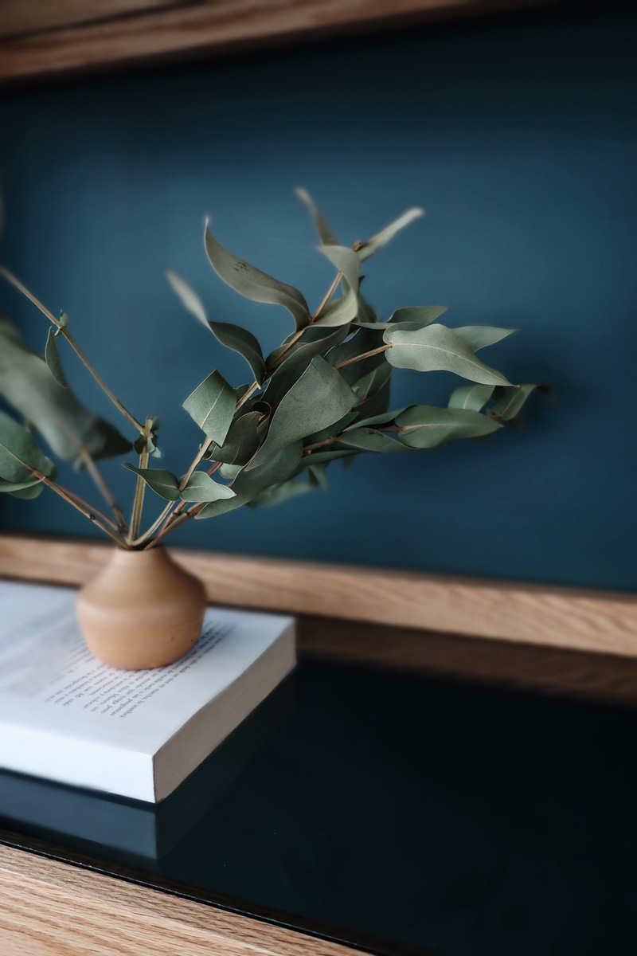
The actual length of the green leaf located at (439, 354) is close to eight centimetres.
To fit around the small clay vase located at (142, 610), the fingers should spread eight centimetres.
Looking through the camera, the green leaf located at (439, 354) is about fifty-four centimetres away.
